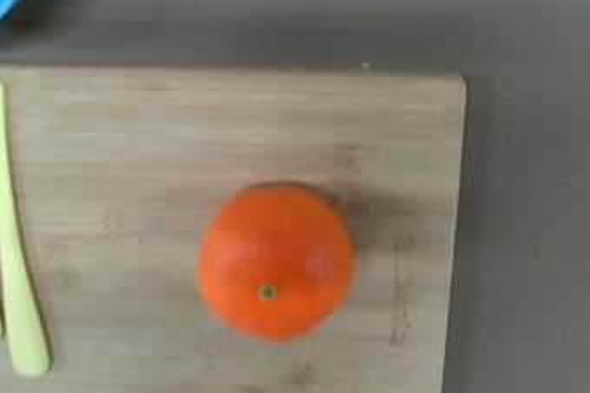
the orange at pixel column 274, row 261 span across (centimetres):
7.5
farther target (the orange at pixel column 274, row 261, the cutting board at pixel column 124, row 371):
cutting board
